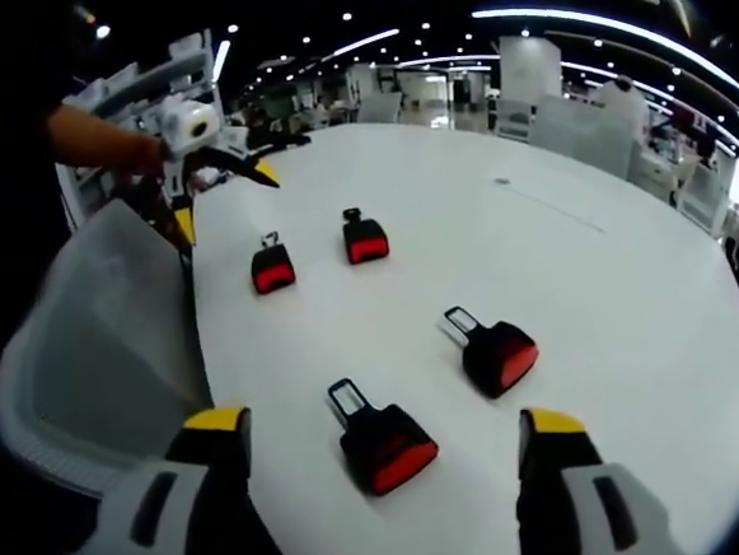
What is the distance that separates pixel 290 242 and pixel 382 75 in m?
6.52

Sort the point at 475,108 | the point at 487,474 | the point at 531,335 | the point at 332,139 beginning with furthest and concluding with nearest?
the point at 475,108 → the point at 332,139 → the point at 531,335 → the point at 487,474

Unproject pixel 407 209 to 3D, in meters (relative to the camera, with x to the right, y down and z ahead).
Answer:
(0.063, -0.113, 0.431)

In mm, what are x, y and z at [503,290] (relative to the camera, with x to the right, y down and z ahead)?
(141, 13, 260)

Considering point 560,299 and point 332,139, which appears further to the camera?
point 332,139

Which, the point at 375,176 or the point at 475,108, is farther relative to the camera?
the point at 475,108

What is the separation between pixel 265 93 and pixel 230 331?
6813 millimetres

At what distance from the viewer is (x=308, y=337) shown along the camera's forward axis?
243mm

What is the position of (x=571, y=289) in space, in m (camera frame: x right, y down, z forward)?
(0.233, 0.010, 0.246)

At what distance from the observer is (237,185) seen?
772mm

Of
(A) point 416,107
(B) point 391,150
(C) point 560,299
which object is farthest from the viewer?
(A) point 416,107

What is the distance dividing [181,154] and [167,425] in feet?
1.02

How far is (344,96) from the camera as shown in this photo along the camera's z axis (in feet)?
17.17

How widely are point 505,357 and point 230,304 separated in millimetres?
296

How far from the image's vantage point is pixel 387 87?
16.710ft

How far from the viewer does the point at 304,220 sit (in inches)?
17.59

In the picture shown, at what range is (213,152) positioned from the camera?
11.83 inches

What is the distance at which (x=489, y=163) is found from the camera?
0.63m

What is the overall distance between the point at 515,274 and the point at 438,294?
101 mm

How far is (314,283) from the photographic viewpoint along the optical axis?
0.31m

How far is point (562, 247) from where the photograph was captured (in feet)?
1.01

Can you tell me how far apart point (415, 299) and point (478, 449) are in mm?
157
